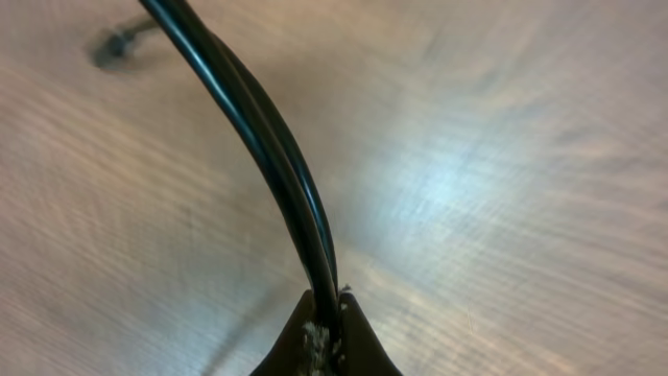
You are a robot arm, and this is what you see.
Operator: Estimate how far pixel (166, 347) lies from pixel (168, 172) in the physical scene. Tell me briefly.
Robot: The vector from pixel (168, 172) to pixel (166, 347) has a length of 0.099 meters.
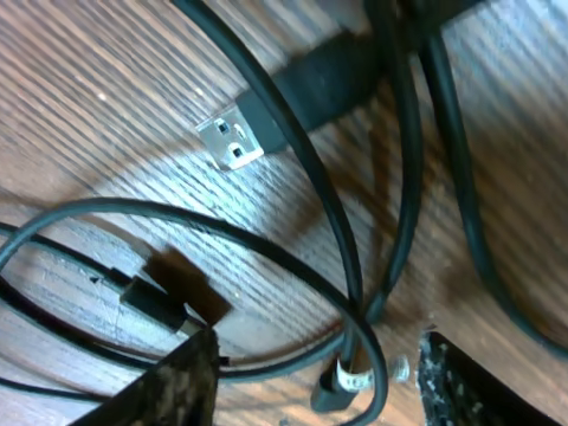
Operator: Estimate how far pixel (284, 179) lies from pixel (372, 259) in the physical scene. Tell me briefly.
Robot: The vector from pixel (372, 259) to pixel (284, 179) has a length of 0.031 meters.
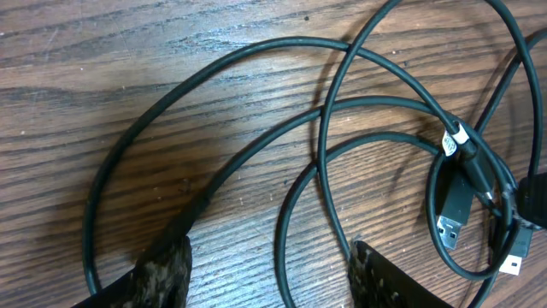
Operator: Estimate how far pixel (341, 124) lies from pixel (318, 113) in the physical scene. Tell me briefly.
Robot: The vector from pixel (318, 113) to pixel (341, 124) has a length of 0.014 meters.
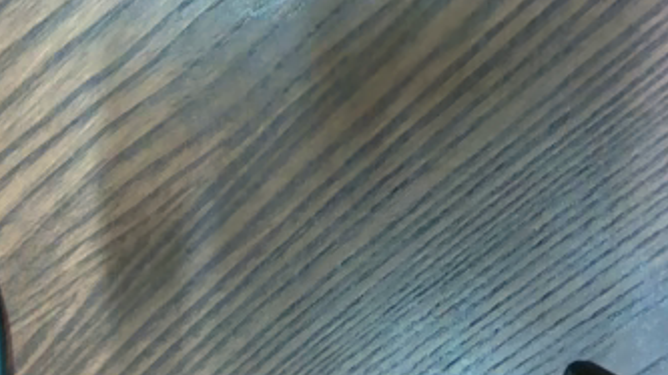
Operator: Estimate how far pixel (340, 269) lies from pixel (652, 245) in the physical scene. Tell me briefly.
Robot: The vector from pixel (652, 245) to pixel (340, 269) has a length of 0.069 meters.
